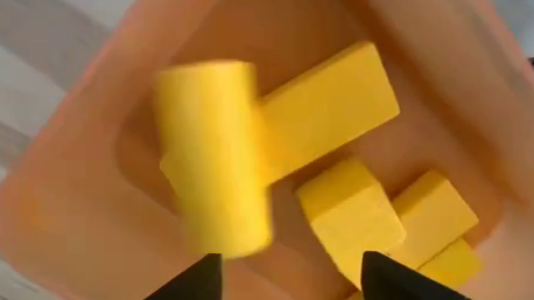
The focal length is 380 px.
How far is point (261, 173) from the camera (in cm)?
14.1
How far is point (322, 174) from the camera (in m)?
0.17
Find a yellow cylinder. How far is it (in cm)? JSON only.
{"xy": [204, 91], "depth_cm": 11.8}
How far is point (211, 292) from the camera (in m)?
0.09
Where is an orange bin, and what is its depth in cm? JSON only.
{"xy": [88, 235], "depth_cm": 17.7}
